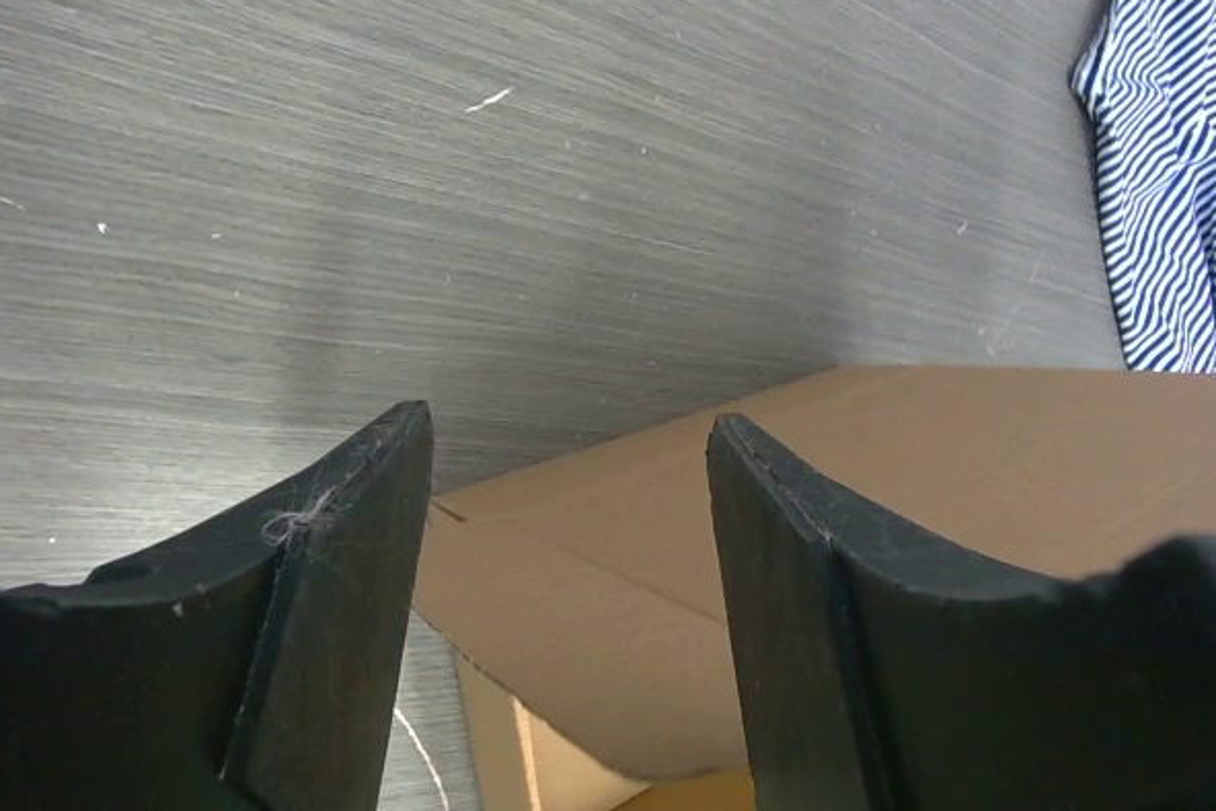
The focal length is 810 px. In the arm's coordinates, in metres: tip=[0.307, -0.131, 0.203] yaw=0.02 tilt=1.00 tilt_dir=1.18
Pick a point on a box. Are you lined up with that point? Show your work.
Box: at (1036, 450)
Spot straight below the gripper: (307, 364)
Offset right in the picture ≈ 0.176 m
Offset up in the picture ≈ -0.021 m
Picture right, in the arm's axes = (cos(yaw), sin(yaw)) = (cos(0.02), sin(0.02)) = (1.000, 0.020)
Picture up, in the arm's axes = (-sin(yaw), cos(yaw)) = (-0.020, 1.000)
Move = offset right * picture right + offset up * picture up = 0.176 * (1.000, 0.020) + (-0.021) * (-0.020, 1.000) = (0.176, -0.017) m
Goal = tip + move = (0.307, -0.131) + (0.176, -0.017) = (0.483, -0.148) m
Distance to move = sqrt(0.176^2 + (-0.017)^2) = 0.177 m
Lined up (within 0.02 m)? 0.177 >= 0.02, so no
